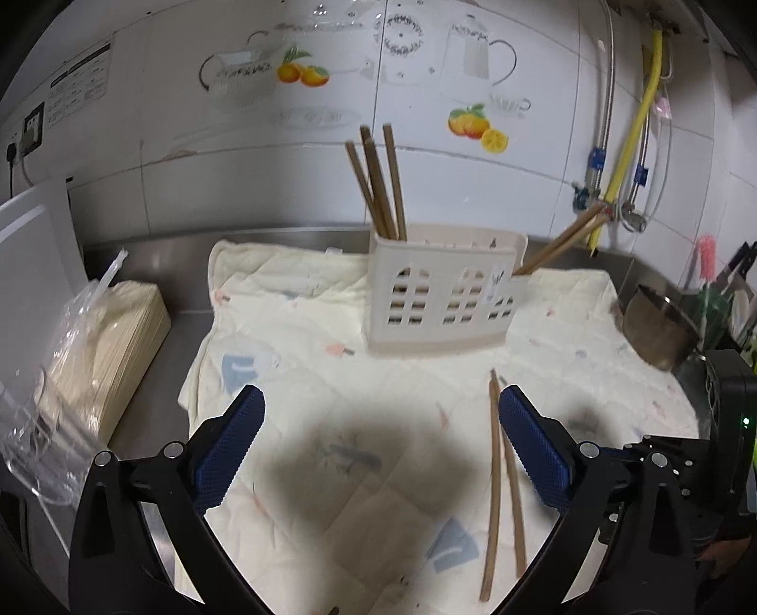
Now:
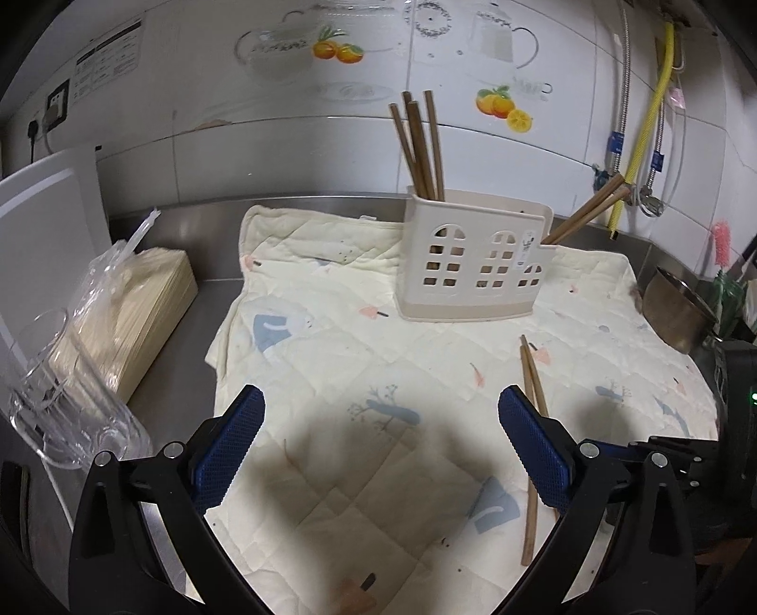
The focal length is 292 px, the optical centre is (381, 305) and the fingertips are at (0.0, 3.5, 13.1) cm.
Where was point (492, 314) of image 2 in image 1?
[462, 347]
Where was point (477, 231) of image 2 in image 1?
[442, 269]
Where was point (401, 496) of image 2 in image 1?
[363, 537]
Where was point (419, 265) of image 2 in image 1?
[383, 304]
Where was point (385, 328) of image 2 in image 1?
[350, 367]
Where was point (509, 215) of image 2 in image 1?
[477, 251]
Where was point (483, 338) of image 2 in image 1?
[451, 374]
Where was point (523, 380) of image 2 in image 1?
[490, 418]
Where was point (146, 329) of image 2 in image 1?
[122, 368]
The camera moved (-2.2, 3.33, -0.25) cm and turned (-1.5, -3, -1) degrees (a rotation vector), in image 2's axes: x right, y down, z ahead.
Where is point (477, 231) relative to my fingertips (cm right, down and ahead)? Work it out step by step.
Match in image 1: (442, 269)
Lens distortion: too large to triangulate
Estimated depth: about 27.5 cm
Right of the camera: about 9.7 cm
Down from the camera: about -7.5 cm
Offset = (right, down, depth) - fingertips = (9.7, -7.5, 27.5) - (0.0, 3.5, 13.1) = (9.7, -11.0, 14.4) cm
Between the fingers? no
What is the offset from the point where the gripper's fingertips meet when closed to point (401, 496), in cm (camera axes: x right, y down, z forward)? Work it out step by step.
Match in image 1: (363, 537)
Lens distortion: too large to triangulate
Estimated depth: about 17.1 cm
Right of the camera: about 1.4 cm
Down from the camera: about 13.2 cm
Offset = (right, down, depth) - fingertips = (1.4, 13.2, 17.1) - (0.0, 3.5, 13.1) = (1.4, 9.7, 4.0) cm
Between the fingers? no
